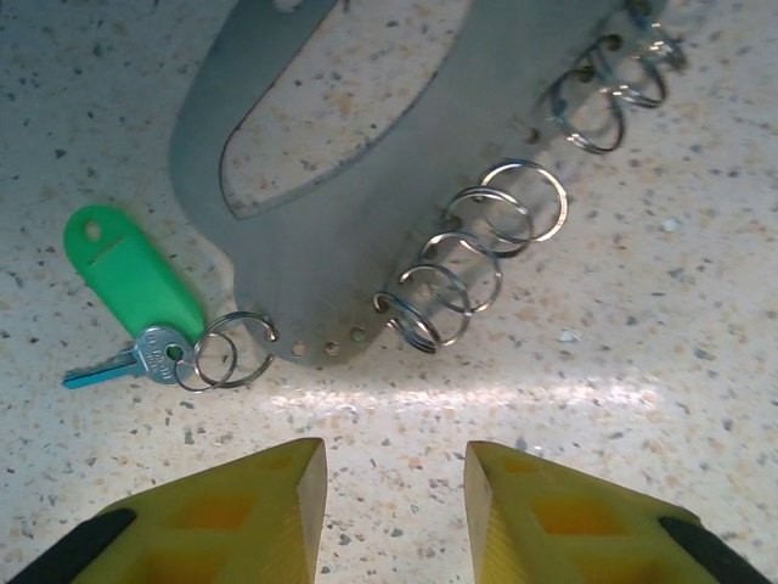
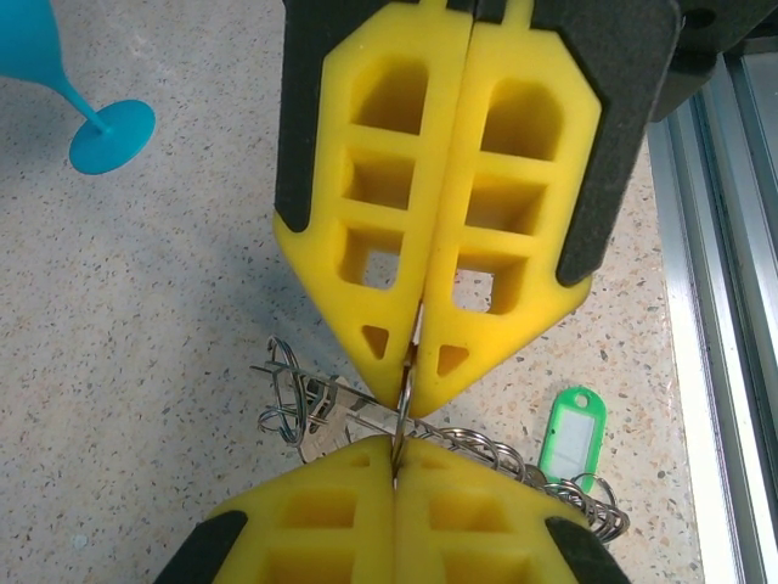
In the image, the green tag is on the right.
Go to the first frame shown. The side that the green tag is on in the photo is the left.
